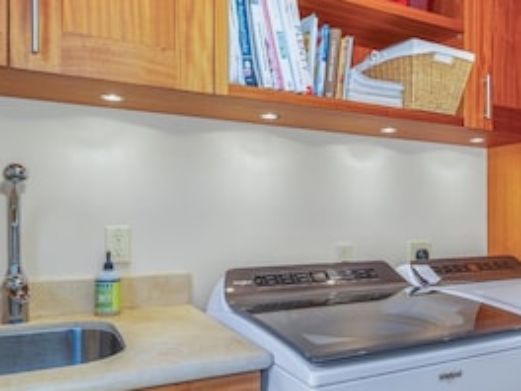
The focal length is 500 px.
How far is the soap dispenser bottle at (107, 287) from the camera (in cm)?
139.2
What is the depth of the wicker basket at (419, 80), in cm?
159.1
